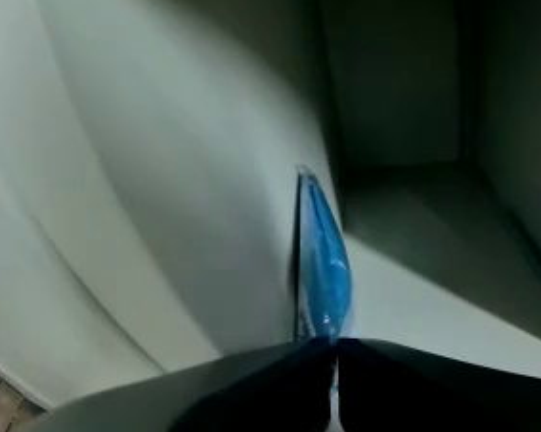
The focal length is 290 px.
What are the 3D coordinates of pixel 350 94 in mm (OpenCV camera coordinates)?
(119, -189, 410)

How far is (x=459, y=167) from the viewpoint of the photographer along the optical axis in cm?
40.4

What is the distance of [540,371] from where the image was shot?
14.1cm

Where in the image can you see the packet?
(322, 260)

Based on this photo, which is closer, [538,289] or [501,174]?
[538,289]

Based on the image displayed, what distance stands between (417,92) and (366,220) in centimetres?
21.9

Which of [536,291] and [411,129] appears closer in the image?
[536,291]

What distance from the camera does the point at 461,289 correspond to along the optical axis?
0.753ft

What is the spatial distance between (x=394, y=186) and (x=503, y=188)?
0.163 meters

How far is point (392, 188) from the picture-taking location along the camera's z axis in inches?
16.18

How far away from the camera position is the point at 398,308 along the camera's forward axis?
241 millimetres

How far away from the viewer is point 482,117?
32.3cm

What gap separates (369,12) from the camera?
1.095ft

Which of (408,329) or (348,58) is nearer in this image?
(408,329)

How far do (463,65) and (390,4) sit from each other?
0.140 metres

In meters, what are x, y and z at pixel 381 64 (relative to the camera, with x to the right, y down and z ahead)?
(0.156, -0.227, 0.371)

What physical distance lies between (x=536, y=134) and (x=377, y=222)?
0.700 ft

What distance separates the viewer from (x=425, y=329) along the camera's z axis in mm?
214
